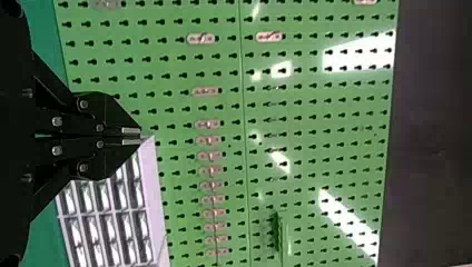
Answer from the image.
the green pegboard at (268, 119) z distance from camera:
0.768 meters
